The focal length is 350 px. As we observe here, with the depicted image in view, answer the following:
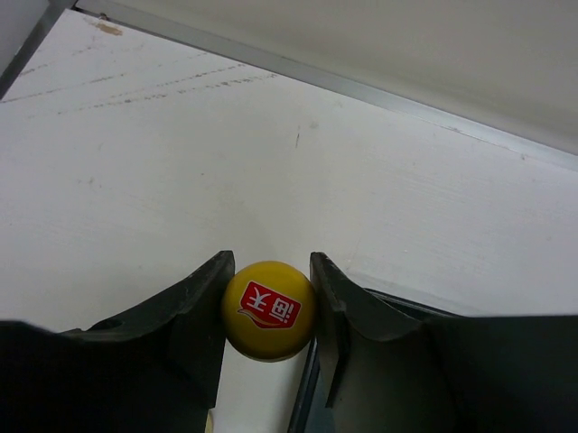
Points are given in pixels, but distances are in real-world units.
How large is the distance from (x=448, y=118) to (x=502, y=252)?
14.8cm

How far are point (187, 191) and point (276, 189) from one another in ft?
0.273

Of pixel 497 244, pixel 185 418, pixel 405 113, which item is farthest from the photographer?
pixel 405 113

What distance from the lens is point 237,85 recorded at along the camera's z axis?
0.362 metres

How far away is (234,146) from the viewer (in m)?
0.342

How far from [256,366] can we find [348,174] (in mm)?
192

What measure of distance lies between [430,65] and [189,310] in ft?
1.188

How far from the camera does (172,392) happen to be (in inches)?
2.79

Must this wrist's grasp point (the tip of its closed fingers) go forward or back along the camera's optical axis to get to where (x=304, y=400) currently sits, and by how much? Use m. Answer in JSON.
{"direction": "forward", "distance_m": 0.117}

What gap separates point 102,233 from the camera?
0.313 metres

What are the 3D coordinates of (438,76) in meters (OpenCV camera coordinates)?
(0.160, -0.149, 0.359)

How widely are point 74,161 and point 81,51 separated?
127 millimetres

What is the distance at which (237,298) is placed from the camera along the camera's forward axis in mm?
116

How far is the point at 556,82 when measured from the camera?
1.036 feet

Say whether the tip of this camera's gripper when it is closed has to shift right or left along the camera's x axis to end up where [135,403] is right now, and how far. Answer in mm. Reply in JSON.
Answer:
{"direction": "left", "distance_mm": 20}

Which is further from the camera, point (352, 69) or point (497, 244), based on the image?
point (352, 69)

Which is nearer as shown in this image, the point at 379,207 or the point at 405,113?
the point at 379,207

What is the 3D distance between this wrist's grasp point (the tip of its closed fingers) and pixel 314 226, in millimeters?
177

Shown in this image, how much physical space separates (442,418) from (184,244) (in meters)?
0.298

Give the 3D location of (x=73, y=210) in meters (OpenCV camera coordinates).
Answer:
(-0.190, -0.010, 0.318)

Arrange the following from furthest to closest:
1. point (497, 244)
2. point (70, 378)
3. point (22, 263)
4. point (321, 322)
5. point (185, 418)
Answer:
point (497, 244) → point (22, 263) → point (321, 322) → point (185, 418) → point (70, 378)

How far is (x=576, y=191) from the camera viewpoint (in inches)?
13.56

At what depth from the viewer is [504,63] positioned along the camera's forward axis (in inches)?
12.46

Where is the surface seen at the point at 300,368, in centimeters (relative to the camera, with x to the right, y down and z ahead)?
(1.5, 12.1, 28.8)

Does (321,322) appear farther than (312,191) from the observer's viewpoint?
No

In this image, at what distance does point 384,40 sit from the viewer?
34.2cm

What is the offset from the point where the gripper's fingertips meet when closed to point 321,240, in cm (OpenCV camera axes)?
(4.1, 0.1, 17.0)
